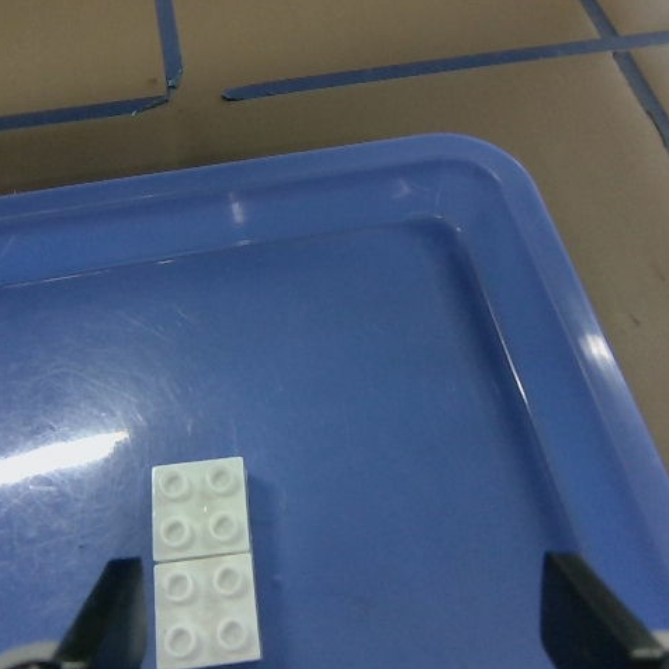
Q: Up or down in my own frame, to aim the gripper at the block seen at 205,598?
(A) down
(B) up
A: A
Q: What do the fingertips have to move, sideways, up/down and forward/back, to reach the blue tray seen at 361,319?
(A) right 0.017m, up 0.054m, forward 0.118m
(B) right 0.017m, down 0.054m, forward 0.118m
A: A
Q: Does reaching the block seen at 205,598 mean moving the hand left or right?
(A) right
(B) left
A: B
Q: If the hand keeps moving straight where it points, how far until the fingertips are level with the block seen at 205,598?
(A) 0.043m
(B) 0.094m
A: A
